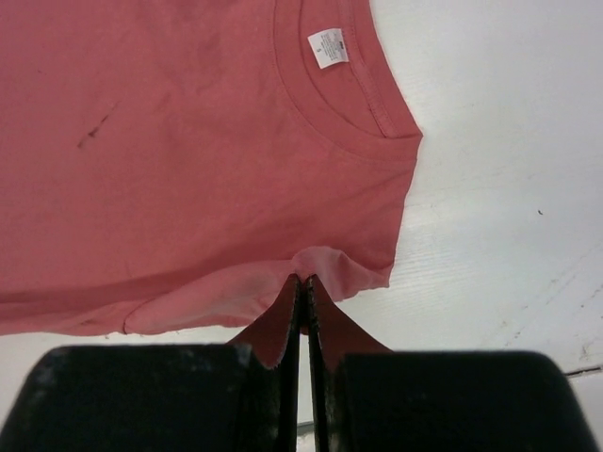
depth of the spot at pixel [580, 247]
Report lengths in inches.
12.0 in.
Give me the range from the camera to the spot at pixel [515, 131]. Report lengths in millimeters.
294 mm.
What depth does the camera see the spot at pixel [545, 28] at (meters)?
0.284 m.
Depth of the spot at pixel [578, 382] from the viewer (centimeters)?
31.7 cm.
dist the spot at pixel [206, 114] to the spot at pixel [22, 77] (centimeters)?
15.4 cm.
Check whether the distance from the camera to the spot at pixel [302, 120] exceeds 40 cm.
No.
